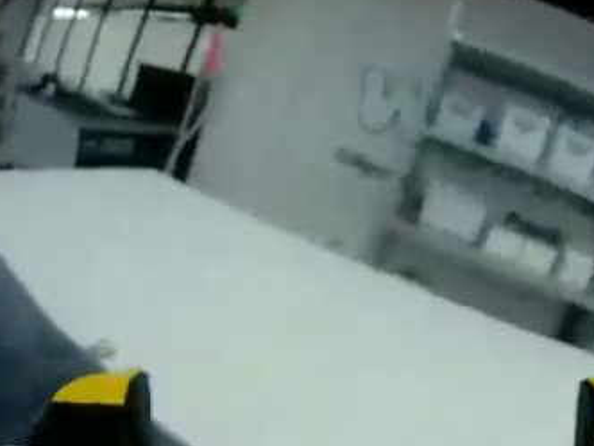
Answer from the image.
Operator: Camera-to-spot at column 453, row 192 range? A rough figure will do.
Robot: 7 feet
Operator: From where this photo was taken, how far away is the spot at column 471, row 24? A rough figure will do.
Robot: 7 feet
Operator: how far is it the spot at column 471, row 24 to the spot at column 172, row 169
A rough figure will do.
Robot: 8 feet
